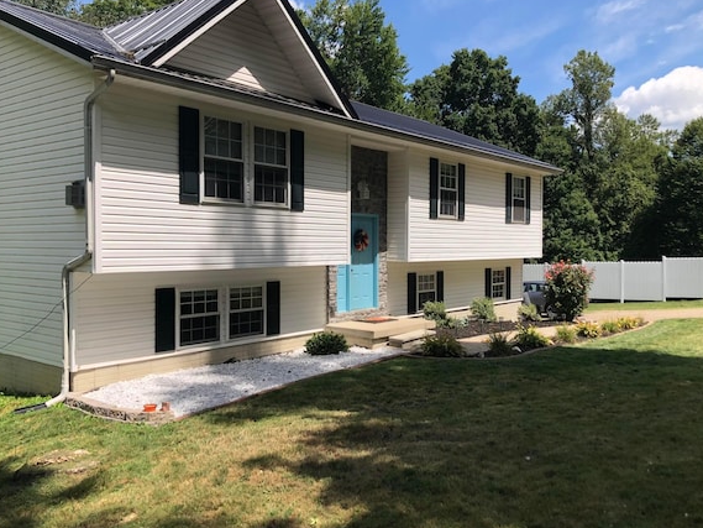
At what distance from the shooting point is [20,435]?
739 cm

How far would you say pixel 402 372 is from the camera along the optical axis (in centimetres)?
981

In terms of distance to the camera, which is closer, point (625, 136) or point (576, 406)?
point (576, 406)

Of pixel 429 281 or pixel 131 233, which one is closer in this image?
pixel 131 233

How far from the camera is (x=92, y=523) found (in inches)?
186

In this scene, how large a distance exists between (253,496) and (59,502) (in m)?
1.80

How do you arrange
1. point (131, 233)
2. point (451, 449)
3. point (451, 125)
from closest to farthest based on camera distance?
1. point (451, 449)
2. point (131, 233)
3. point (451, 125)

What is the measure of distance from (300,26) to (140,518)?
9287mm

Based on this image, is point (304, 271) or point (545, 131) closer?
point (304, 271)

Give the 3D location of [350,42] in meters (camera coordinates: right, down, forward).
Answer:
(-0.08, -14.39, 36.90)

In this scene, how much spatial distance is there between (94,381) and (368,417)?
187 inches

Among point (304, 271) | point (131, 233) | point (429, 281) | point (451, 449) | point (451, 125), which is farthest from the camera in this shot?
point (451, 125)

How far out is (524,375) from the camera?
9417 millimetres

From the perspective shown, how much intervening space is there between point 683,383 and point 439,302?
8578mm

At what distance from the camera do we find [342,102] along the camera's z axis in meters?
12.2

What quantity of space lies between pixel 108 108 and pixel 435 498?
7229mm

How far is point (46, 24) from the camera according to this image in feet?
31.2

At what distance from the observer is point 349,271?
554 inches

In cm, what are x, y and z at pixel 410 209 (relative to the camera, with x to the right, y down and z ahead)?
(153, -140, 1458)

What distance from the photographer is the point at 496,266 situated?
63.9ft

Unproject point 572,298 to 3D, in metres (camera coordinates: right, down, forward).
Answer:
(6.43, 1.01, 16.38)

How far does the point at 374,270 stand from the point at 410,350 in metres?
3.34

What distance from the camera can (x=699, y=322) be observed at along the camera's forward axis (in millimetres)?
15904
